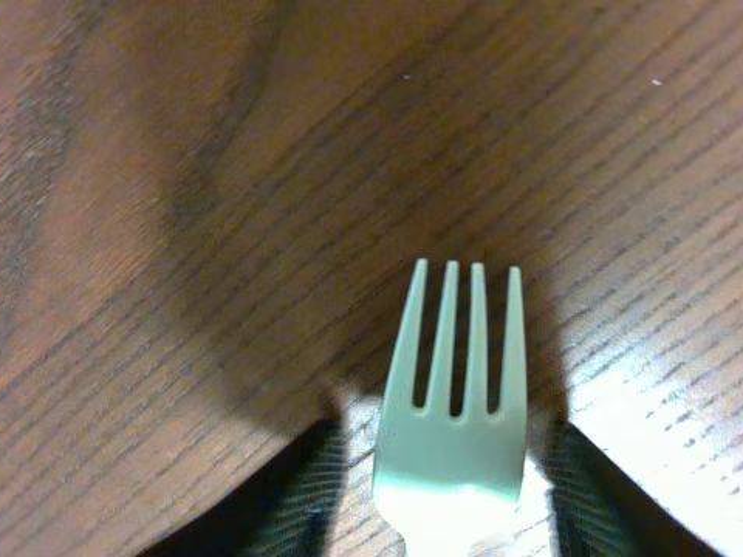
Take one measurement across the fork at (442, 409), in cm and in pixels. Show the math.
Physical span ≈ 2.3 cm
Endpoints: (383, 405), (525, 415)
Apparent span = sqrt((525 - 383)^2 + (415 - 405)^2) = 142 px
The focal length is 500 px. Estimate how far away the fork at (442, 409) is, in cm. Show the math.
Distance = focal length * physical span / apparent span = 500 * 2.3 / 142 = 8.1 cm
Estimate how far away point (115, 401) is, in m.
0.094
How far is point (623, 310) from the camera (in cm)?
8.5
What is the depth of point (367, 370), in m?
0.090
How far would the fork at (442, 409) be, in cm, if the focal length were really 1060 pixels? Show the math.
Distance = focal length * physical span / apparent span = 1060 * 2.3 / 142 = 17.2 cm
